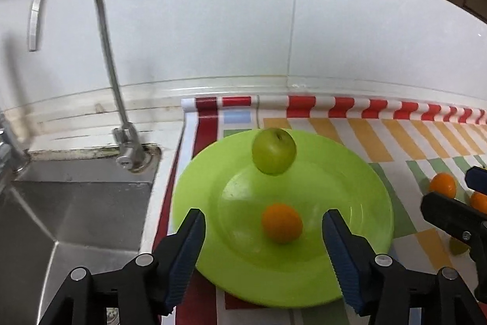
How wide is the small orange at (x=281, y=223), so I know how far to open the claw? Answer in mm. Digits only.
33

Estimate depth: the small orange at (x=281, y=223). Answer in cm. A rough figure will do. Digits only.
18

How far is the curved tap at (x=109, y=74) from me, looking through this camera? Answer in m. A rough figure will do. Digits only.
0.21

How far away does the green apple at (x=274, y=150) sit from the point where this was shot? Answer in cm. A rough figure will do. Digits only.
26

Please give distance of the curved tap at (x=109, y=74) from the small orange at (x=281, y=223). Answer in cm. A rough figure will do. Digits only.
23

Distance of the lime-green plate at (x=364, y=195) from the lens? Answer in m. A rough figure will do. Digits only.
0.24

